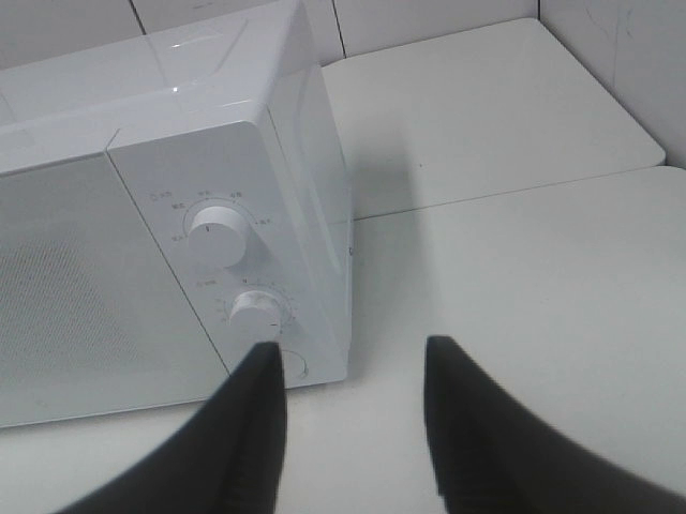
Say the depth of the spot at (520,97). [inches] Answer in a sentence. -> In camera coordinates, the spot at (520,97) has a depth of 30.1 in.
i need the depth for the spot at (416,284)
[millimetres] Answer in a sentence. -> Along the camera's viewing axis, the spot at (416,284) is 510 mm out.
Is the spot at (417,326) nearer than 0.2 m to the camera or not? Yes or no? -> no
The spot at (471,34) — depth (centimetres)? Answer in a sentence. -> The camera sees the spot at (471,34) at a depth of 100.6 cm.
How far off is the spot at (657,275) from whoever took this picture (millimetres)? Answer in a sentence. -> Looking through the camera, the spot at (657,275) is about 460 mm away.
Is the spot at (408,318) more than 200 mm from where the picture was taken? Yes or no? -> yes
